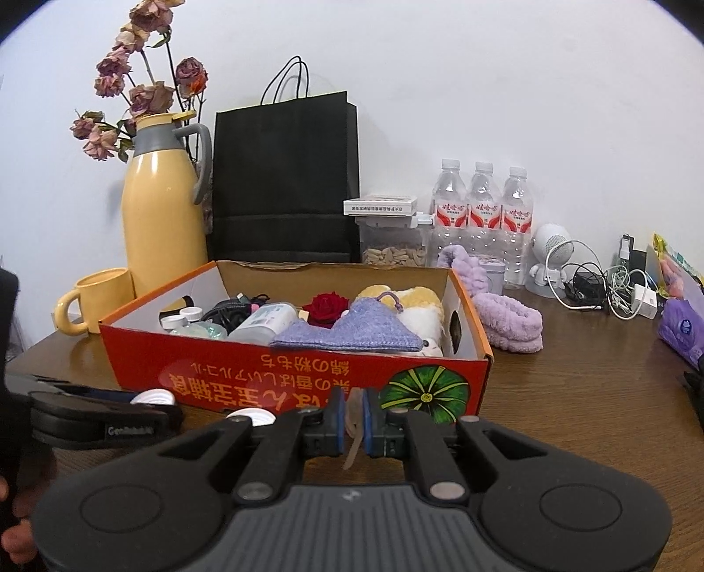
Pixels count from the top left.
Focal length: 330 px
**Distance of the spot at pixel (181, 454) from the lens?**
The spot at pixel (181, 454) sits about 7 cm away.

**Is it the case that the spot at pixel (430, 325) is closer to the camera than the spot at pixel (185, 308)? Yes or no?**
Yes

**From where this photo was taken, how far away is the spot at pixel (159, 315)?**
The camera is 32 cm from the spot at pixel (159, 315).

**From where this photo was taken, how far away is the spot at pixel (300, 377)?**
21 cm, roughly.

